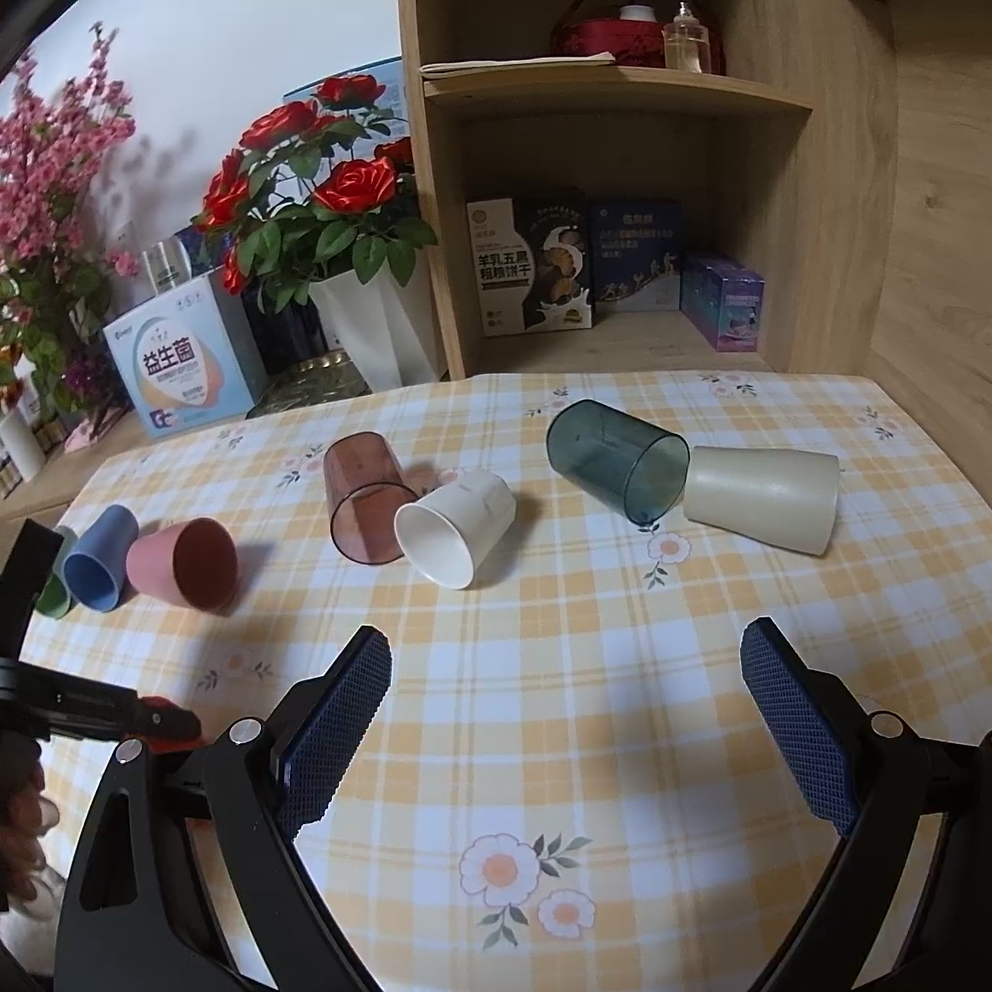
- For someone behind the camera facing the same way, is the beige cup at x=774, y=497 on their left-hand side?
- no
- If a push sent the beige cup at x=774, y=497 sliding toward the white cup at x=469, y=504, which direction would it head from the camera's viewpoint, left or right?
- left
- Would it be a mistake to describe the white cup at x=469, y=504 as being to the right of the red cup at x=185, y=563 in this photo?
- no
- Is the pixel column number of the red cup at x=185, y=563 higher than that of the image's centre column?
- no
